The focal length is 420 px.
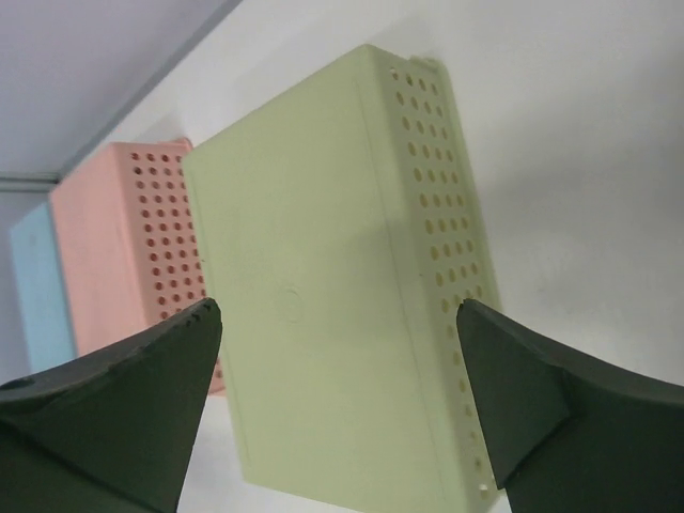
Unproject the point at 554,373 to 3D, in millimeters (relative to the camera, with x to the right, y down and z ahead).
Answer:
(43, 23, 84)

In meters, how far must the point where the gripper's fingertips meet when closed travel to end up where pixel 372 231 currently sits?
0.084

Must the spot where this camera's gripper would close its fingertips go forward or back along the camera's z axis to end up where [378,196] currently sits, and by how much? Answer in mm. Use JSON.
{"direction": "forward", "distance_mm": 71}

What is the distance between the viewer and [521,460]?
9.8cm

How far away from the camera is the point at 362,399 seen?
0.240m

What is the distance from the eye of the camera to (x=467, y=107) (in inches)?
10.67

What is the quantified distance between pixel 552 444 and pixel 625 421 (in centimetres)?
2.6

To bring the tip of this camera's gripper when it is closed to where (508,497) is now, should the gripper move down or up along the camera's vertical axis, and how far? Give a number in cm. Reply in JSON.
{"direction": "down", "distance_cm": 4.4}

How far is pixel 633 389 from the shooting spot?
71mm

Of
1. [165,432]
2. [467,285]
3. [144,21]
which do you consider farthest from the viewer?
[144,21]

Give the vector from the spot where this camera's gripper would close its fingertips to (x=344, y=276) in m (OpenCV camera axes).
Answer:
(0.002, -0.008, 0.091)

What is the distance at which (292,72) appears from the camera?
1.180ft

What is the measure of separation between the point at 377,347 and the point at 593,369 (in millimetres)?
152

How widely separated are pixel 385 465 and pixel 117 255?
1.078 feet

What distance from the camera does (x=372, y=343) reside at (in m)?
0.232

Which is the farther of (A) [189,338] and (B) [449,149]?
(B) [449,149]

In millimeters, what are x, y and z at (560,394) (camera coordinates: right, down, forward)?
(42, 26, 81)

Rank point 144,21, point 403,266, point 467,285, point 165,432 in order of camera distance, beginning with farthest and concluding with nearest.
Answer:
point 144,21, point 467,285, point 403,266, point 165,432

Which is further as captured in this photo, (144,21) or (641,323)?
(144,21)

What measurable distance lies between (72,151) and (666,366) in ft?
2.592

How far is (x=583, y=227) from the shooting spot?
0.237 metres

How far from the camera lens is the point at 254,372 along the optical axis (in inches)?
11.77

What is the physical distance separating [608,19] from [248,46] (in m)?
0.297

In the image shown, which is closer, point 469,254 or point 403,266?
point 403,266

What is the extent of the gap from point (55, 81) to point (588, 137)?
56.1 cm

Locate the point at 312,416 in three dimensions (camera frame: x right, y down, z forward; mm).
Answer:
(-20, 101, 267)

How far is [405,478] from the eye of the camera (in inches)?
8.94
